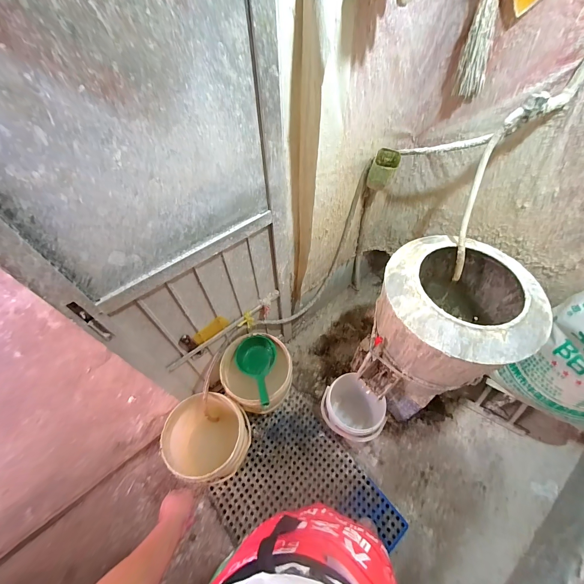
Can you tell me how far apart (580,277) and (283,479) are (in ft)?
4.890

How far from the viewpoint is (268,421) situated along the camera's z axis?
4.825ft

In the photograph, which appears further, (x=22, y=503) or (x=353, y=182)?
(x=22, y=503)

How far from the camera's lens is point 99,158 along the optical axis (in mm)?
526

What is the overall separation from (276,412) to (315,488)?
38.0 centimetres

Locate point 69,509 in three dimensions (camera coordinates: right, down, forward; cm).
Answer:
(-104.0, 101.6, 132.7)

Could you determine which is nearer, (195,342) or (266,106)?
(266,106)

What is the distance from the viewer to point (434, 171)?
1269 mm

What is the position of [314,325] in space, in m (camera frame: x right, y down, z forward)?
(0.145, 0.218, 1.840)

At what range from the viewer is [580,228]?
39.05 inches

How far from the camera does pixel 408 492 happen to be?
1.324 m

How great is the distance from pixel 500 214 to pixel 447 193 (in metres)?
0.228

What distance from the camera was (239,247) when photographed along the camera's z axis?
0.944 m

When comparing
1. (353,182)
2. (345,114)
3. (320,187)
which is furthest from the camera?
(353,182)

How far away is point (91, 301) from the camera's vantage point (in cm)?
69.8

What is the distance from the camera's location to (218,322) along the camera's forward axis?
1158 mm

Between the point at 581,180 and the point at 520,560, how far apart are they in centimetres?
150.1

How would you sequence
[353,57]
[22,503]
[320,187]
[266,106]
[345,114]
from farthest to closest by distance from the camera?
[22,503], [320,187], [345,114], [353,57], [266,106]

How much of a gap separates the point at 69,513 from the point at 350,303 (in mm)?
1831

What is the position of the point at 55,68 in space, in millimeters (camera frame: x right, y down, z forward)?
(-352, -332, 422)

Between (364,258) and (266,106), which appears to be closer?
(266,106)

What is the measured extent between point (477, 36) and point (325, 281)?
109.1 cm

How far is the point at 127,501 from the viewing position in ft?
4.403
